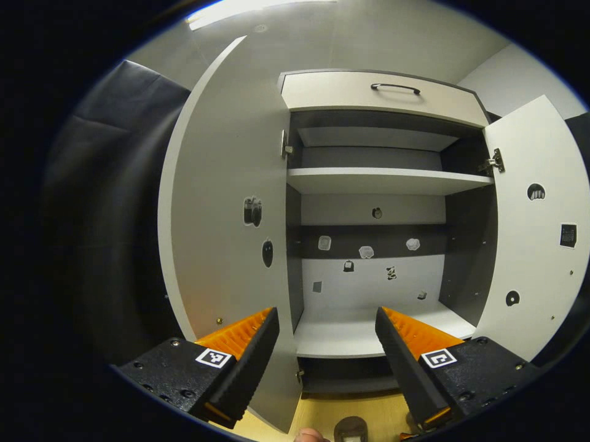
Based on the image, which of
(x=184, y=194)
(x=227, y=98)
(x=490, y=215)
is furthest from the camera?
(x=490, y=215)

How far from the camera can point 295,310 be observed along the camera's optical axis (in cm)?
47.2

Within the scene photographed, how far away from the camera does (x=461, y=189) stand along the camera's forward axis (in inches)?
14.95

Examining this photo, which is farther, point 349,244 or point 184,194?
point 349,244

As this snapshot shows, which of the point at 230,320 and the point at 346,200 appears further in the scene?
the point at 346,200

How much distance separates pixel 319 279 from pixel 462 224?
0.480m

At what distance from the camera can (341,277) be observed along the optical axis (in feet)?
1.905

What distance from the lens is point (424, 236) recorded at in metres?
0.520

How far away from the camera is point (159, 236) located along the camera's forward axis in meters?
0.101

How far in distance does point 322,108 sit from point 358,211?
359mm

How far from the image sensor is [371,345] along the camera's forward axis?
349 mm

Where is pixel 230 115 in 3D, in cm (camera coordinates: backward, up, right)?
(-15.3, 11.0, -6.5)

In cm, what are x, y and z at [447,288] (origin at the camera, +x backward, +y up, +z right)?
(-45.4, -24.9, 47.8)

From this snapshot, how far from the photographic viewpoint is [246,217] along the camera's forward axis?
20.0cm

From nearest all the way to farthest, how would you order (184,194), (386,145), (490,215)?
(184,194), (490,215), (386,145)

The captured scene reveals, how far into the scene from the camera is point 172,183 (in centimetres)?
10.0

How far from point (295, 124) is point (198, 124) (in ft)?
1.119

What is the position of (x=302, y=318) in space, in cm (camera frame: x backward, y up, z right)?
(-53.0, -33.6, 1.2)

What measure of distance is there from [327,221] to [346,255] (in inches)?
5.25

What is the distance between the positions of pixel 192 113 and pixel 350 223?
1.771 feet

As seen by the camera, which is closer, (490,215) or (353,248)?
(490,215)

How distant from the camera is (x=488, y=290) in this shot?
254mm

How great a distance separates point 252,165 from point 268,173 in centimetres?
5.2
